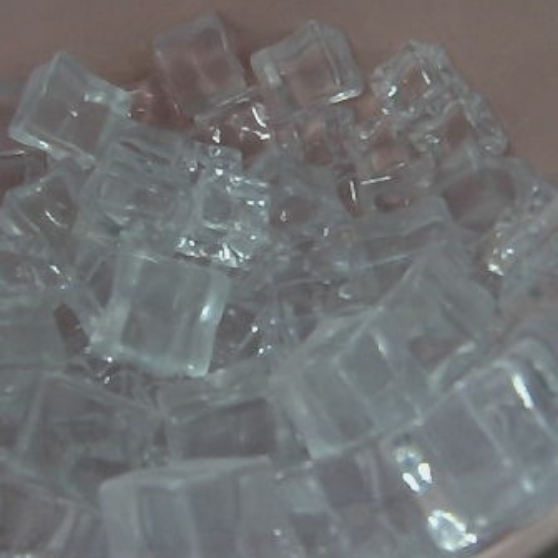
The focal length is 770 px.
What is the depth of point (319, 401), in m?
0.134
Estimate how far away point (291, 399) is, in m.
0.137
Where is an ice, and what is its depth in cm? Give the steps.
Position in the image: (70, 112)
Opposite edges: (25, 87), (106, 138)
Apparent size = sqrt((106 - 25)**2 + (138 - 87)**2) = 96 px
Physical size ~ 2.5 cm
Distance = focal length * physical size / apparent size = 770 * 2.5 / 96 = 20.1 cm
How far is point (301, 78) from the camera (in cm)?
22.4
